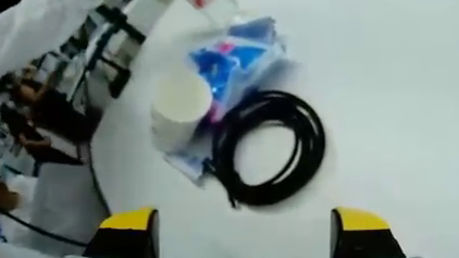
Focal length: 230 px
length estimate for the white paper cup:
8.8 centimetres.
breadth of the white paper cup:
5.7 centimetres.
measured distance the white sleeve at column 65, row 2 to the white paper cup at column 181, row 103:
33.4 centimetres.
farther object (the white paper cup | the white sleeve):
The white sleeve.
